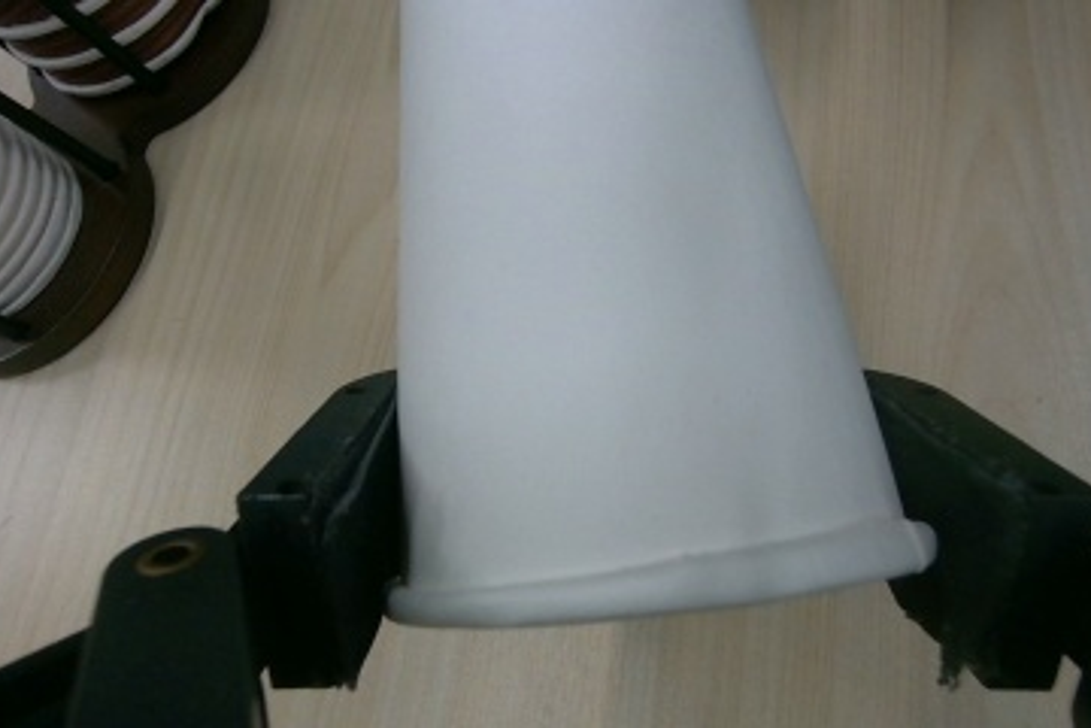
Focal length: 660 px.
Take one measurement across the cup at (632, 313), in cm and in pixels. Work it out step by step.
Actual span ≈ 5.5 cm
Edge pixels: (398, 313), (844, 313)
Span in pixels = 844 − 398 = 446 px
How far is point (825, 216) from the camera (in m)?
0.184
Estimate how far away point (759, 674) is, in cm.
15.4
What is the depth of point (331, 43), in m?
0.251
